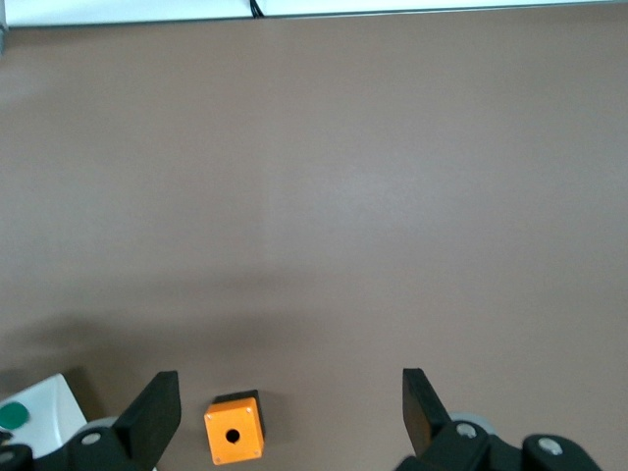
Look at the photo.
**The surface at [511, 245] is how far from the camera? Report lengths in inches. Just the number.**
24.3

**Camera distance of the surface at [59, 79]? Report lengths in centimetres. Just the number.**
60.4

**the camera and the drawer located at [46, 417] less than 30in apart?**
Yes

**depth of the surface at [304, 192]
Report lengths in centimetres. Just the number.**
61.3

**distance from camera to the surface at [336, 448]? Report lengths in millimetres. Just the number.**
630

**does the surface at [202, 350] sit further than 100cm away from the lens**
No

